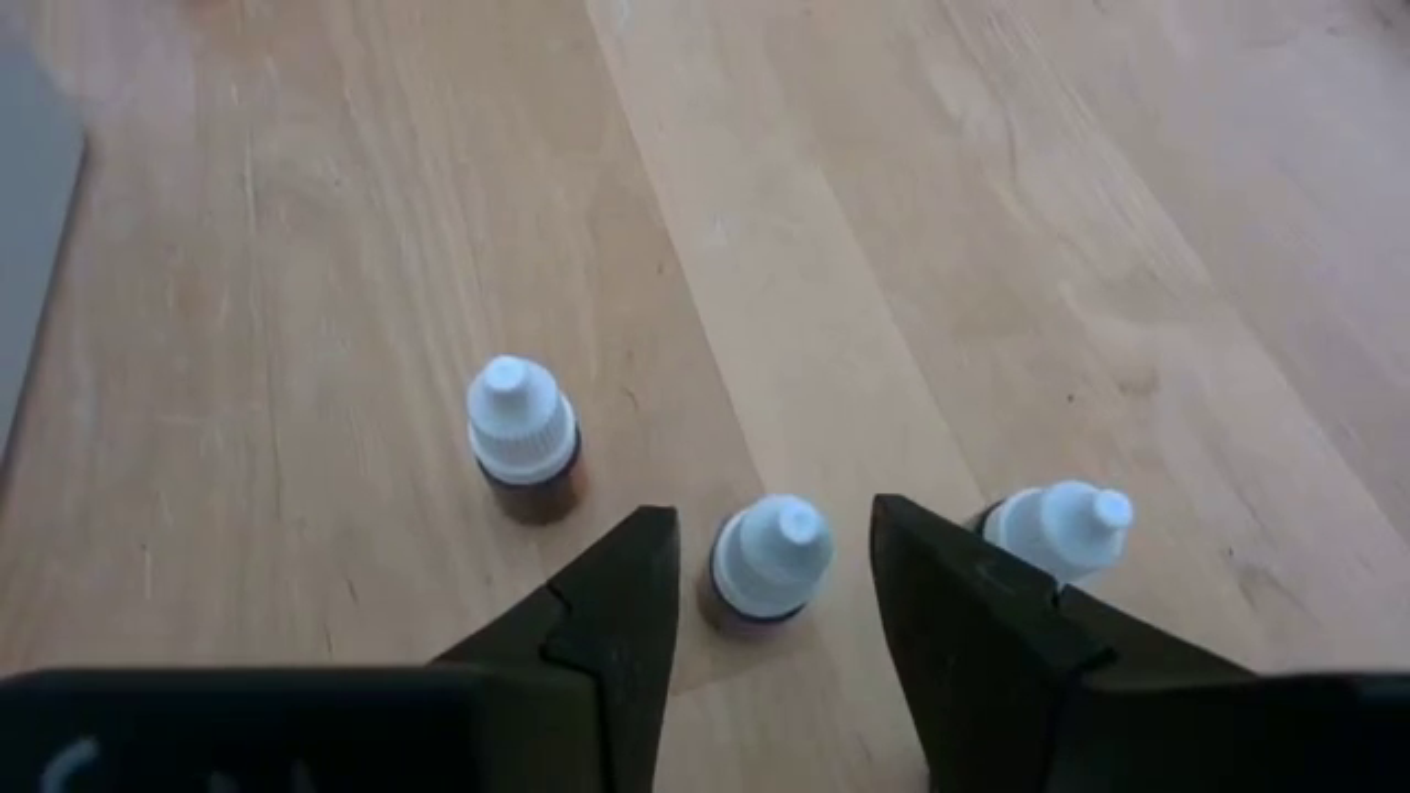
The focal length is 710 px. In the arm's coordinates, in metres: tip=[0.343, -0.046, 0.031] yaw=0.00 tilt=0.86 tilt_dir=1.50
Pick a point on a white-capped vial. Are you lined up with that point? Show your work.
White-capped vial: at (772, 553)
Where the gripper would land if lowered vertically: (777, 525)
Gap right in the picture ≈ -0.002 m
Gap up in the picture ≈ -0.006 m
Picture right, in the arm's axes = (cos(yaw), sin(yaw)) = (cos(0.00), sin(0.00)) = (1.000, 0.000)
Picture up, in the arm's axes = (-sin(yaw), cos(yaw)) = (0.000, 1.000)
Move = gap right * picture right + gap up * picture up = -0.002 * (1.000, 0.000) + (-0.006) * (0.000, 1.000) = (-0.002, -0.006) m
New position = tip + move = (0.343, -0.046) + (-0.002, -0.006) = (0.341, -0.052) m
Length of the move = sqrt((-0.002)^2 + (-0.006)^2) = 0.006 m
Lined up (within 0.02 m)? 0.006 < 0.02, so yes
